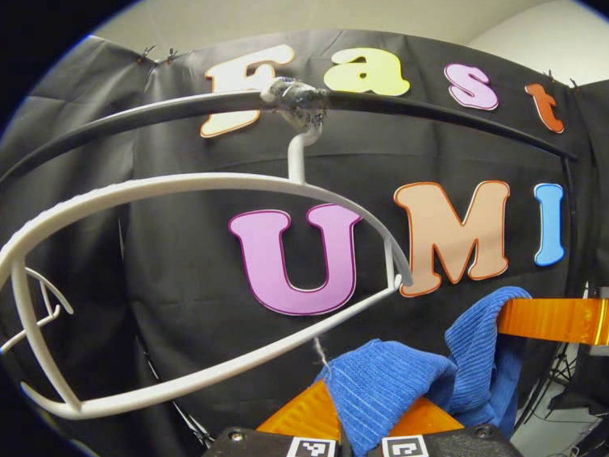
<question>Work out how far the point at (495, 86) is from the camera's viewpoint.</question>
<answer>around 0.556 meters</answer>
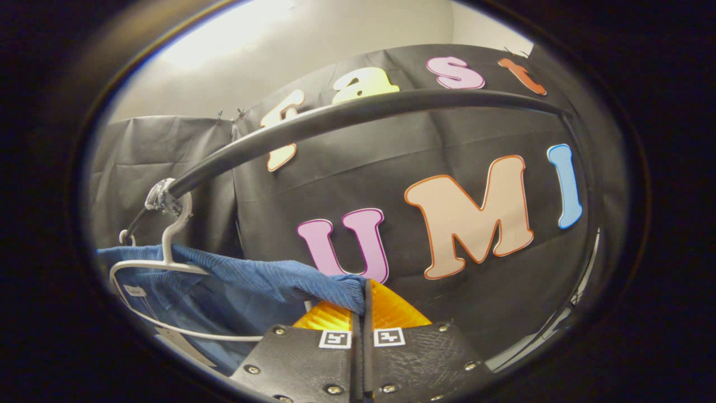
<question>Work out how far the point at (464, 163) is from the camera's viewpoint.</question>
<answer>around 0.395 meters</answer>
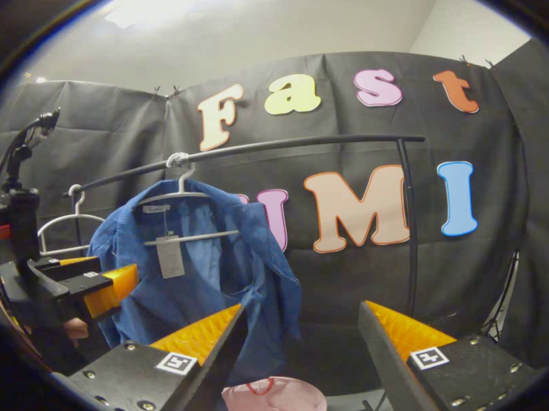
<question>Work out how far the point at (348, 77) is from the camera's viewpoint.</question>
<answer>around 0.743 meters</answer>
